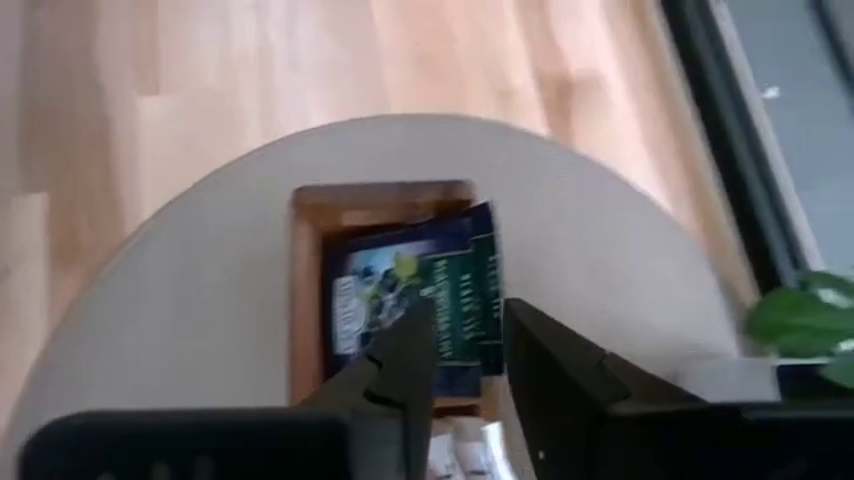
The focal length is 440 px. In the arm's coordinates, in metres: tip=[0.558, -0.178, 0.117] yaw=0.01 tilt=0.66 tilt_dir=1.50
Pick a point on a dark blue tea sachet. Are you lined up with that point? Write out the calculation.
Dark blue tea sachet: pixel (399, 288)
Going straight down, the gripper lands at: (453, 334)
Offset right in the image ≈ -0.020 m
Offset up in the image ≈ 0.018 m
Image right, in the arm's axes = (cos(yaw), sin(yaw)) = (cos(0.01), sin(0.01)) = (1.000, 0.010)
Image up, in the arm's axes = (-sin(yaw), cos(yaw)) = (-0.010, 1.000)
Move = offset right * image right + offset up * image up = -0.020 * (1.000, 0.010) + 0.018 * (-0.010, 1.000) = (-0.020, 0.018) m
Goal = tip + move = (0.558, -0.178) + (-0.020, 0.018) = (0.538, -0.160) m
Distance to move = sqrt((-0.020)^2 + 0.018^2) = 0.027 m
Lined up (within 0.02 m)? 0.027 >= 0.02, so no
